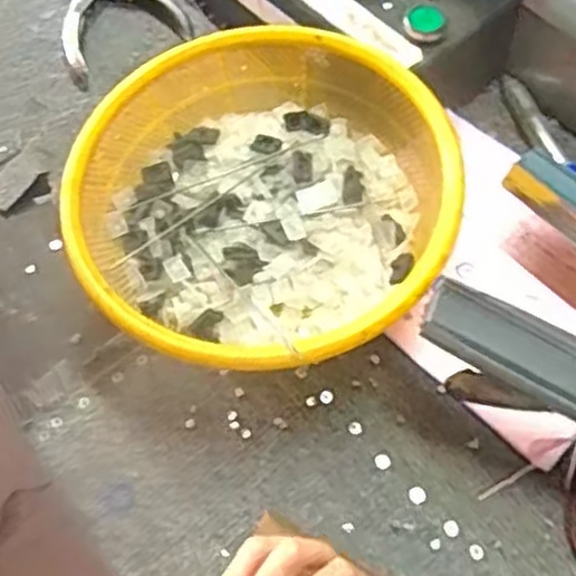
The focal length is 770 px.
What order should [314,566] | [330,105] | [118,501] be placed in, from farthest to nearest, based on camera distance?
1. [330,105]
2. [118,501]
3. [314,566]

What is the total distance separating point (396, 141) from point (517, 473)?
23.1cm

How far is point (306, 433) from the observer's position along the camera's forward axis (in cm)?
46.6

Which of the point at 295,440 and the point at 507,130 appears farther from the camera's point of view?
the point at 507,130

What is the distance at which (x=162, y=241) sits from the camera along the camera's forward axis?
48.9 centimetres

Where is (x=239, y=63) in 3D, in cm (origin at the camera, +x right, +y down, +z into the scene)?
(-3.3, -15.3, 51.5)

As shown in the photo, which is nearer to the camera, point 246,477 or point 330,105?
point 246,477

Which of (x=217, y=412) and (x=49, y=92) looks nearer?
(x=217, y=412)

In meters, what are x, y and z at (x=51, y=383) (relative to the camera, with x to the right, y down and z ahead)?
(-0.147, 0.058, 0.487)

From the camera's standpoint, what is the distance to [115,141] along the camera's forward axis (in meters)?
0.504

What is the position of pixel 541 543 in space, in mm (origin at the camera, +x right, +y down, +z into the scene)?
(136, 135, 440)

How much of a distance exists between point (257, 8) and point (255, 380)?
28.5cm

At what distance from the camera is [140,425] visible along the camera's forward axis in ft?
1.537

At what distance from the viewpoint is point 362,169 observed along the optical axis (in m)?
0.512

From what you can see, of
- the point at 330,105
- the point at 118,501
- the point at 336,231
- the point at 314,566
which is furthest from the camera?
the point at 330,105

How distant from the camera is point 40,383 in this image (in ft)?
1.598

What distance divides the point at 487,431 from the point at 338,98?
0.245m

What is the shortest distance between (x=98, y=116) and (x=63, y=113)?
0.368 ft

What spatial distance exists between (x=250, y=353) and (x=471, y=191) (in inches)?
8.15

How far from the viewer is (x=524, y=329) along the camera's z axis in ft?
1.337

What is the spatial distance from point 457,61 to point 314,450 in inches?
17.74

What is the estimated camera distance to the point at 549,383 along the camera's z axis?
40.0 cm

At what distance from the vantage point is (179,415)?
47.0cm
